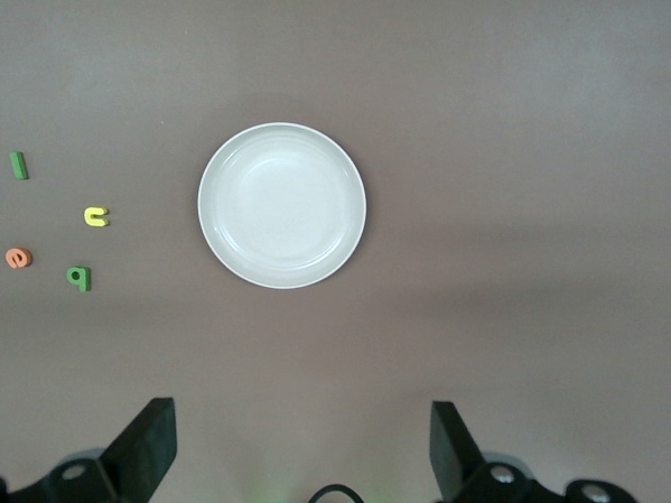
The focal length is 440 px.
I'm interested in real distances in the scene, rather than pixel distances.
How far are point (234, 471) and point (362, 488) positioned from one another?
19.3 centimetres

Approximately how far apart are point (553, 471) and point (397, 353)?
31.3 cm

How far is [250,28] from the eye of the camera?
0.485m

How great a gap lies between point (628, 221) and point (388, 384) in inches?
14.98

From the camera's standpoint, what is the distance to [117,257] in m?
0.549

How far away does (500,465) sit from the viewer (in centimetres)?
10.8

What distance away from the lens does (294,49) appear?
0.491 m

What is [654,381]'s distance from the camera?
60.8cm

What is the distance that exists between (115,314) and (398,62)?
0.476m

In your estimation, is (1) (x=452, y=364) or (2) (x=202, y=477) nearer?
(1) (x=452, y=364)

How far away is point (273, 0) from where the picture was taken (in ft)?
1.567

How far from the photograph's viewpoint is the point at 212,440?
622 millimetres

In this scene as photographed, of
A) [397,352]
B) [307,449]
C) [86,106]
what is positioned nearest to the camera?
[86,106]

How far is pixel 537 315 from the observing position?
580 mm

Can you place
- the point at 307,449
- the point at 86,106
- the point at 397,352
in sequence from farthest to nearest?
1. the point at 307,449
2. the point at 397,352
3. the point at 86,106

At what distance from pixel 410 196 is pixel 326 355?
0.789 feet

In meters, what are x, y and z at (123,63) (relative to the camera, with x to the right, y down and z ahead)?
(-0.242, -0.215, 0.491)

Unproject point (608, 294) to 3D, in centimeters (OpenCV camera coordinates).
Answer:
(36.6, 5.7, 57.5)

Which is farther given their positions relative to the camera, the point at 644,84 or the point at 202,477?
the point at 202,477

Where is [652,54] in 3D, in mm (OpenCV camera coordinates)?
(369, -230, 501)

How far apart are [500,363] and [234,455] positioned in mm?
403

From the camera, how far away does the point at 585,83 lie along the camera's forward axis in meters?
0.507

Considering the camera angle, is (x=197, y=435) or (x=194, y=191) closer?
(x=194, y=191)
